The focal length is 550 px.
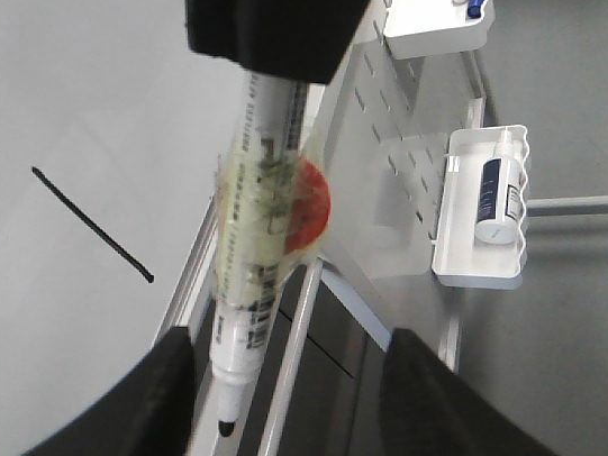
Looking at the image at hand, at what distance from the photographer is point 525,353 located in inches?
38.87

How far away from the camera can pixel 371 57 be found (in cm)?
45.8

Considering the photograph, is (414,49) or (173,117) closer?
(173,117)

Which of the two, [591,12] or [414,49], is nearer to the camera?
[414,49]

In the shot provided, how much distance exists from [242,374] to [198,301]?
0.319 ft

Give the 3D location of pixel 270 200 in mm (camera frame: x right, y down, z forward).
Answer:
(-8, -7, 130)

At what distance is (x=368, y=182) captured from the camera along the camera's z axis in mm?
436

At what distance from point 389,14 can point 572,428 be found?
72.8 centimetres

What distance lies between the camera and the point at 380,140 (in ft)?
1.529

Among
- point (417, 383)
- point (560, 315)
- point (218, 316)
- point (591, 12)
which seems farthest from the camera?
point (591, 12)

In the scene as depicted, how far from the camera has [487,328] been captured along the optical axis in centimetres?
103.8

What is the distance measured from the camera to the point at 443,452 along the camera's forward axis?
0.266ft

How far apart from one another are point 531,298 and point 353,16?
1.023 m

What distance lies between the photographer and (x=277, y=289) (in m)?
0.147

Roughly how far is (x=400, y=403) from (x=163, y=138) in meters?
0.201

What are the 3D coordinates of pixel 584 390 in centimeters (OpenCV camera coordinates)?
(44.9, 25.9, 91.6)

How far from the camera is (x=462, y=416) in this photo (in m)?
0.082
